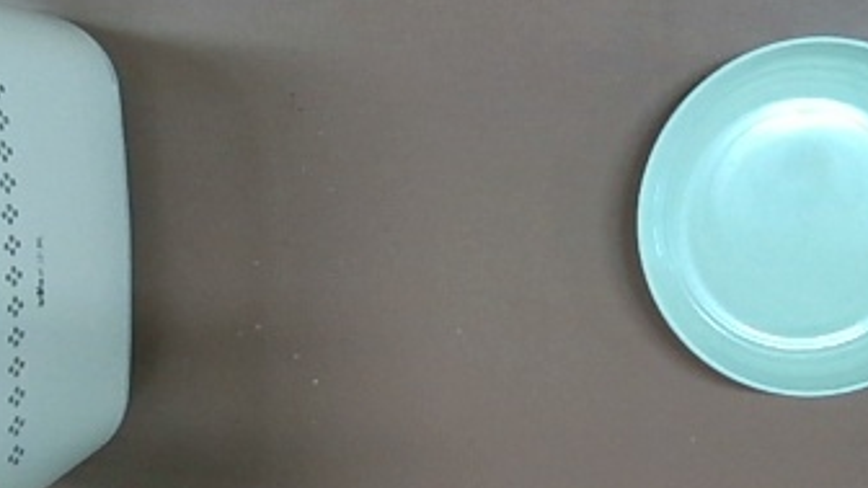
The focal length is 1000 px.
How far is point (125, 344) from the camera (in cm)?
54.7
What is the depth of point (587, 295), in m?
0.579
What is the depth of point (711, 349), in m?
0.568
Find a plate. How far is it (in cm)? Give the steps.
Location: (815, 192)
Edges: (816, 37), (816, 396)
Apparent span = 396 - 37 = 359 px
True span: about 20.1 cm
Distance from the camera = focal length * true span / apparent span = 1000 * 20.1 / 359 = 56.0 cm
